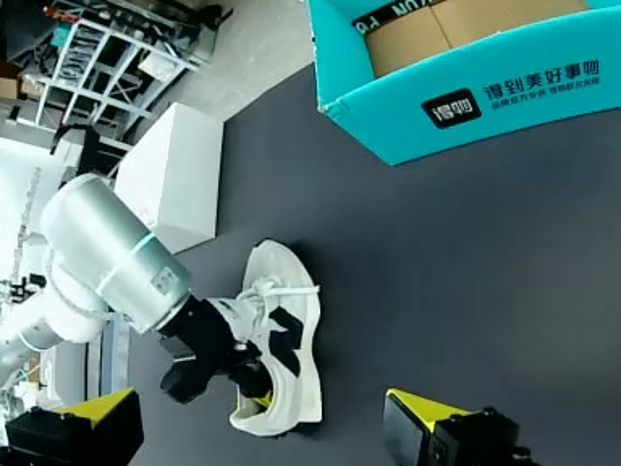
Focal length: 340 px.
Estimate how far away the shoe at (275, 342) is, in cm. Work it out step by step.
Physical size ≈ 27.4 cm
Opposite edges: (275, 241), (275, 434)
Size in the image = 434 − 241 = 193 px
Distance = focal length × physical size ÷ size in the image = 340 × 27.4 ÷ 193 = 48.3 cm
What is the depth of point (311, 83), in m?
0.574
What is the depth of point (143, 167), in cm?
80.3
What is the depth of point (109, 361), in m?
1.184
